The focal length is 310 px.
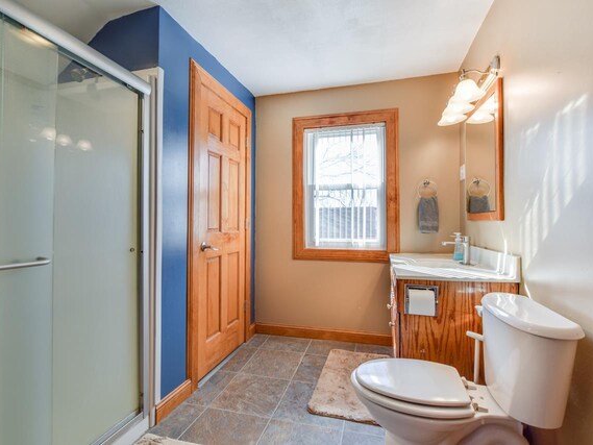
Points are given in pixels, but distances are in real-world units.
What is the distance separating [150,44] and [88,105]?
638 millimetres

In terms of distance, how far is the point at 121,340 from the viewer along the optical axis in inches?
61.2

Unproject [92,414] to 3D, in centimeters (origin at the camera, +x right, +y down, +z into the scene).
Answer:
(-91, 85, 139)

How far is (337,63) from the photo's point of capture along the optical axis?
243 cm

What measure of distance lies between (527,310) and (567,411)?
0.38 m

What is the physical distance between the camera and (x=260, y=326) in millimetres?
3021

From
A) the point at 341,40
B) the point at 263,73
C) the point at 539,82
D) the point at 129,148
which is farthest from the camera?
the point at 263,73

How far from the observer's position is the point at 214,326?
2.30 m

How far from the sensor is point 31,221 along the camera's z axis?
3.78 ft

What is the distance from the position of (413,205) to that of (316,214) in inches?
33.7

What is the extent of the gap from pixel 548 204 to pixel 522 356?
597mm

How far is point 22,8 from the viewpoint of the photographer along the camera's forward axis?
1.07 m

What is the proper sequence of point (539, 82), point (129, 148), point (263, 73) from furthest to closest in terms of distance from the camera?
point (263, 73) → point (129, 148) → point (539, 82)

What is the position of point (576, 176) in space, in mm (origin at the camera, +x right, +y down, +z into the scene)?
(928, -152, 1036)

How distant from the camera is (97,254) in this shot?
1.43 metres

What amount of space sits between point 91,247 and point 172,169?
649mm

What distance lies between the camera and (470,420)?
108 centimetres

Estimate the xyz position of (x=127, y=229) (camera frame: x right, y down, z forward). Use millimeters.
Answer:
(-860, 37, 1591)

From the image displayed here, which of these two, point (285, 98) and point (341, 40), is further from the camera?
point (285, 98)

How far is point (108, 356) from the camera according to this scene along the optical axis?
148 centimetres

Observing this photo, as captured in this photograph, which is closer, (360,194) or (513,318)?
(513,318)

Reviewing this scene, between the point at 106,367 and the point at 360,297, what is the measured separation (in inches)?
77.6

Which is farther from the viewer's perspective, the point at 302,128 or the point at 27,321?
the point at 302,128
